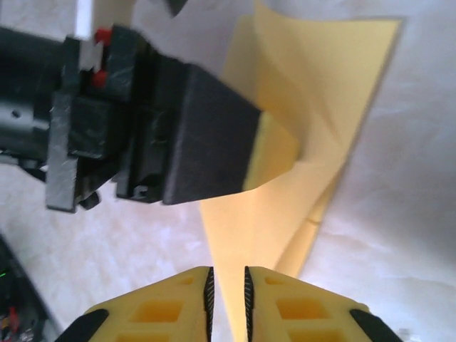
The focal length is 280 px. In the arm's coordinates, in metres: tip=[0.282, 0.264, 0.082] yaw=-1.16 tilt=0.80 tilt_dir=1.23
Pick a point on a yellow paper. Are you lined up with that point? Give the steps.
Yellow paper: pixel (311, 73)
Spot straight below the gripper: (308, 246)
Error right in the image ≈ 0.004 m
Error up in the image ≈ 0.094 m
Image right, in the arm's axes = (cos(yaw), sin(yaw)) = (cos(-1.16), sin(-1.16)) = (0.399, -0.917)
Image up, in the arm's axes = (-sin(yaw), cos(yaw)) = (0.917, 0.399)
Move = error right × image right + error up × image up = 0.004 × (0.399, -0.917) + 0.094 × (0.917, 0.399) = (0.088, 0.034) m
New position = tip + move = (0.282, 0.264) + (0.088, 0.034) = (0.370, 0.298) m
Length of the move = √(0.088² + 0.034²) = 0.094 m
Lined up (within 0.02 m)? 0.094 ≥ 0.02, so no
